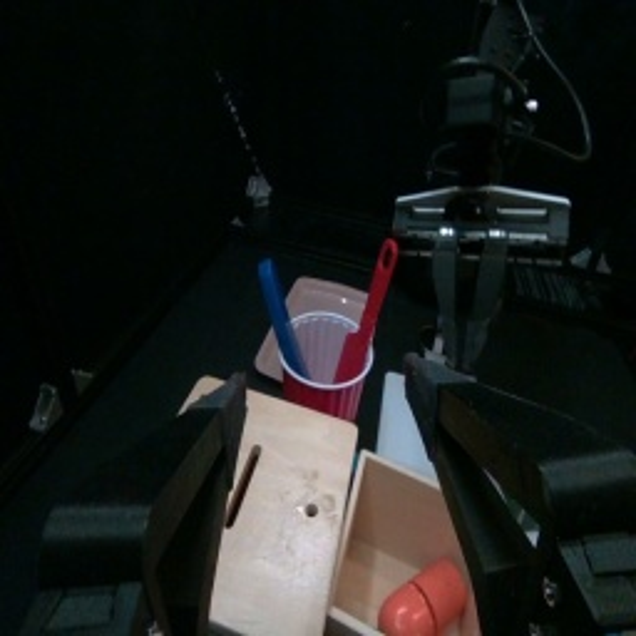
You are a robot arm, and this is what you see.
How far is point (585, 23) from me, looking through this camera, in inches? ~26.6 in.
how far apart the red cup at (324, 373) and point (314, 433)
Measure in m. ~0.140 m.
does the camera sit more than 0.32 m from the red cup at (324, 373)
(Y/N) Y.
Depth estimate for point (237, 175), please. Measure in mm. ~832 mm.
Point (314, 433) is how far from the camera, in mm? ~320 mm.
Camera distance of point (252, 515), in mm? ~269 mm.
